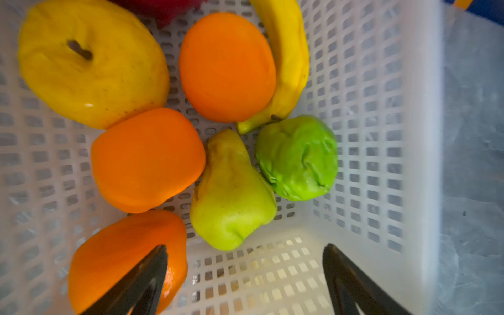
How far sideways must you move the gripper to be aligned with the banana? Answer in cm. 2.9 to the right
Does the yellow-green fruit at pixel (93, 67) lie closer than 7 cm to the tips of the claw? no
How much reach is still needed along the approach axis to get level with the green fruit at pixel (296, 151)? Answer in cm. 5.1
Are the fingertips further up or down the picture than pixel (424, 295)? up
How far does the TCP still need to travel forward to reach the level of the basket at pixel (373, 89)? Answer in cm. 7.1
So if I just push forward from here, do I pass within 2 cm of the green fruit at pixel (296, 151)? no
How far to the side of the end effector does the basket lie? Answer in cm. 9.1 to the right
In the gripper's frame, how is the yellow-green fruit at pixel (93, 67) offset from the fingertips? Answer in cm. 8.4 to the left / 8.4 up / 4.4 forward
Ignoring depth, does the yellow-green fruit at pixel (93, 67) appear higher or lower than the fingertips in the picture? higher
